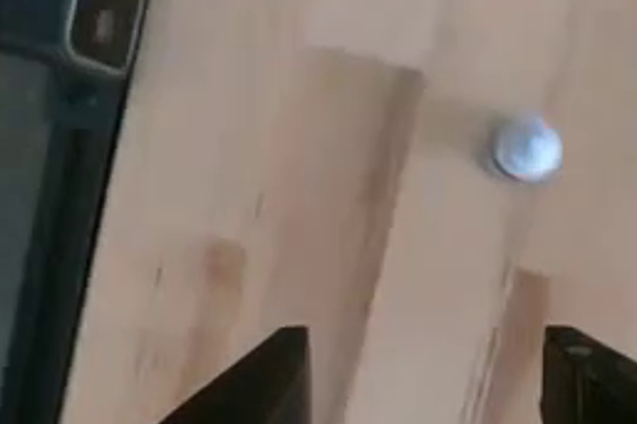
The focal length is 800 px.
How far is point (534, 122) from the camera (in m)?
0.232
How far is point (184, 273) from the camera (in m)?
0.265
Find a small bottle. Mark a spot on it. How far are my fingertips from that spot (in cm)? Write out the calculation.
Where the fingertips would meet: pixel (435, 358), depth ~ 10.9 cm
Small bottle: pixel (529, 152), depth ~ 22.7 cm
Forward = object depth - fingertip depth = 22.7 - 10.9 = 11.8 cm
Right of the fingertips ~ 3.8 cm
Down from the fingertips ~ -3.8 cm
Distance = sqrt(forward**2 + right**2 + down**2) = sqrt(11.8**2 + 3.8**2 + (-3.8)**2) = 13.0 cm
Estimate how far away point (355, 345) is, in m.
0.266
